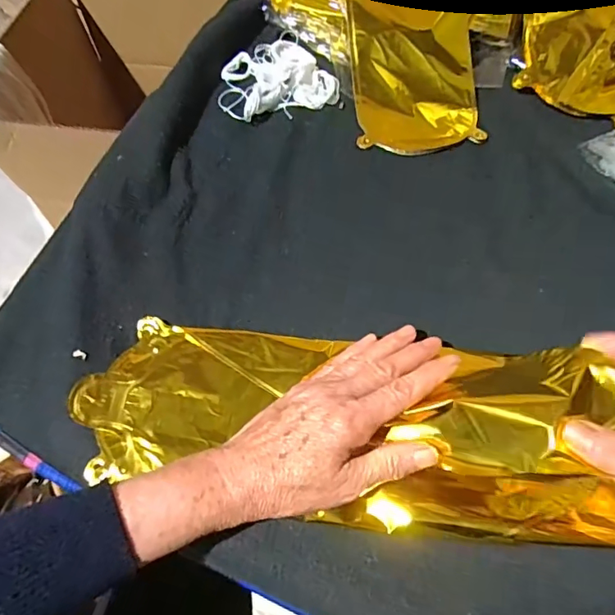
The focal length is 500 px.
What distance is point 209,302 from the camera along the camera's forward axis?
41.9cm

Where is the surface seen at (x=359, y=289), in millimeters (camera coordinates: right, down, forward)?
(44, -15, 427)

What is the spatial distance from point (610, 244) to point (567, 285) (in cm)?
5.2

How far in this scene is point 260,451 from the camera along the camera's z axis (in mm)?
312

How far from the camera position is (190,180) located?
47.7 cm

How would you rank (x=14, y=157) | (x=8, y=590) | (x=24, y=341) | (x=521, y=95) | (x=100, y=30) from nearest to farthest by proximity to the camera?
(x=8, y=590), (x=24, y=341), (x=521, y=95), (x=14, y=157), (x=100, y=30)

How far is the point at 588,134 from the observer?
0.48 meters

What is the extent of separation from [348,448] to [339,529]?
0.06 meters

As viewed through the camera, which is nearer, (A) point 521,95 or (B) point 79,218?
(B) point 79,218

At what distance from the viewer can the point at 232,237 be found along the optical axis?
446 mm

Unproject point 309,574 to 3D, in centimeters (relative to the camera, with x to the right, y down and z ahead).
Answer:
(0.1, 17.0, 32.1)

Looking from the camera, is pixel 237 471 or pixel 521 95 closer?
pixel 237 471

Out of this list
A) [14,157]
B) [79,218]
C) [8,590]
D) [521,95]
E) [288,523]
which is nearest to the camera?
[8,590]

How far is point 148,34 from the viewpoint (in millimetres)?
1078

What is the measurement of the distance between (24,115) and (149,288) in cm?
66.3

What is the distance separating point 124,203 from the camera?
1.487ft

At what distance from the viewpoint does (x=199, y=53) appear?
1.736ft

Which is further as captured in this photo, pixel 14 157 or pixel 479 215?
pixel 14 157

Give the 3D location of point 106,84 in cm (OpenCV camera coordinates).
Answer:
(-44.7, -49.6, 111.8)

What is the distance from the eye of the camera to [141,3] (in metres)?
1.04

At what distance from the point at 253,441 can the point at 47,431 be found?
160 millimetres

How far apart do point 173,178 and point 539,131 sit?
0.35 metres

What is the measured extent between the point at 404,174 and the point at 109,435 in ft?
1.12
